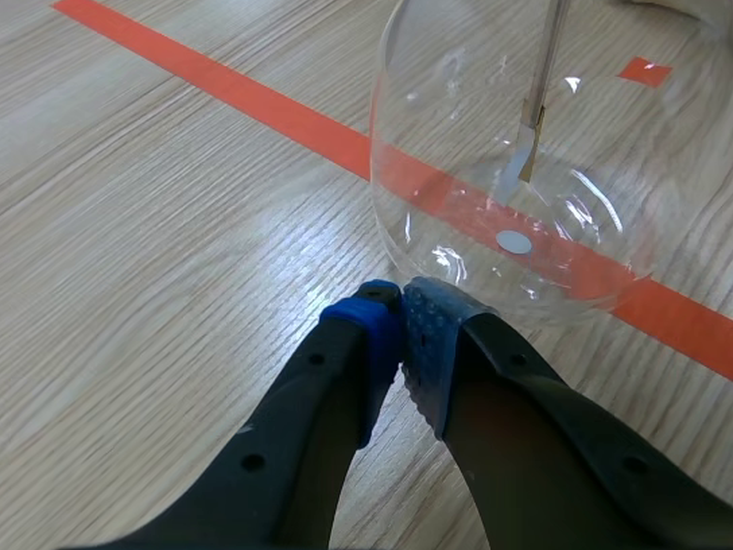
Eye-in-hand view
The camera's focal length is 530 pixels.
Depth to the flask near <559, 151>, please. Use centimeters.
~21.1cm
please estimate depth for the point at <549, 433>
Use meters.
~0.074m
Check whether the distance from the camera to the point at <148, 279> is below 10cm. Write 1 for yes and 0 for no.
0
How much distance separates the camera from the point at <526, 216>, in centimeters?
~19.2cm
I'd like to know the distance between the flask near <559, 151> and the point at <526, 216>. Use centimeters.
~3.8cm
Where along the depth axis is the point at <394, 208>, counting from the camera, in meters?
~0.201m
